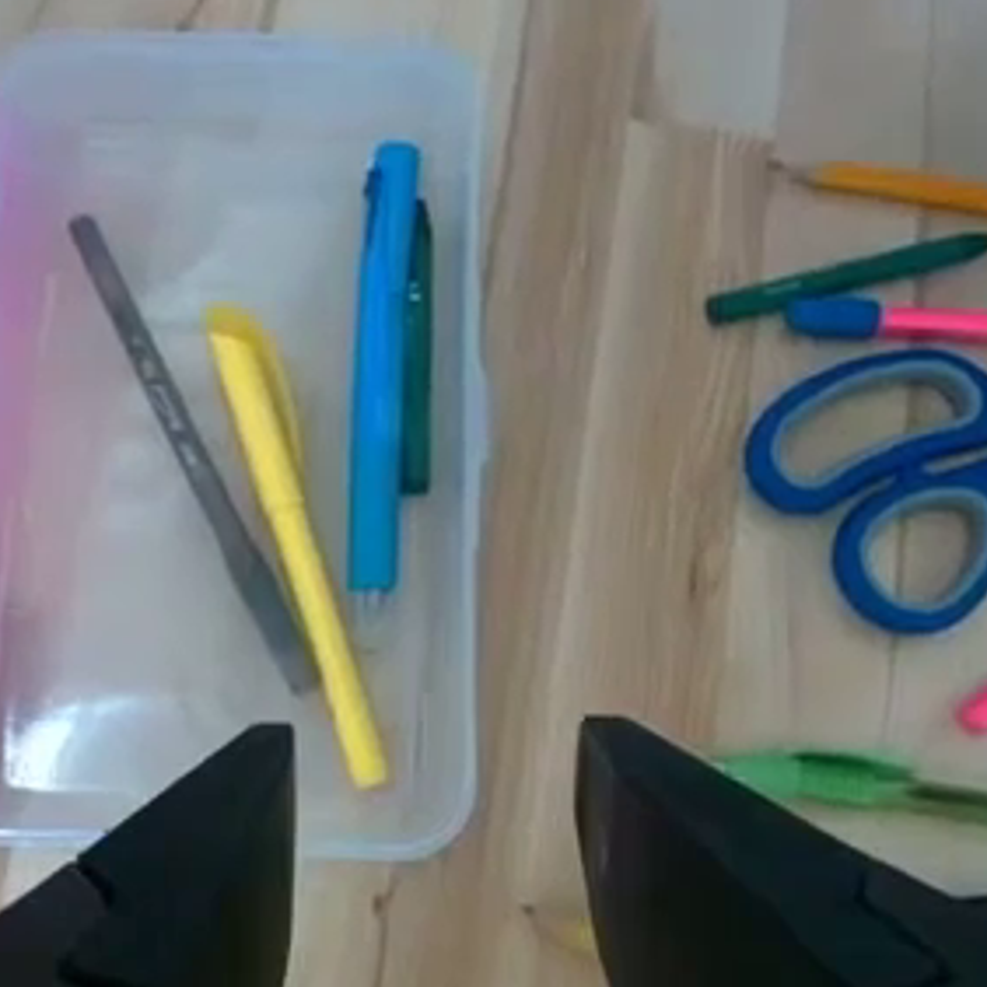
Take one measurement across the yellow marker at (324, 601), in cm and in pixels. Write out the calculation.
Physical size ≈ 13.6 cm
Endpoints: (230, 307), (382, 780)
Apparent size = √((382 − 230)² + (780 − 307)²) = 497 px
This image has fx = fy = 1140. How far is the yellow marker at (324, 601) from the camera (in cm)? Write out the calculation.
Distance = focal length × physical size ÷ apparent size = 1140 × 13.6 ÷ 497 = 31.2 cm
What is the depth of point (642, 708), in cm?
29.8
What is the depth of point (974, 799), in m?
0.28
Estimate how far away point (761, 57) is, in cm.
34.4
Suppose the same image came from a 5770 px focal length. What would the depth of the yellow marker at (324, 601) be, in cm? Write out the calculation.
Distance = focal length × physical size ÷ apparent size = 5770 × 13.6 ÷ 497 = 157.9 cm
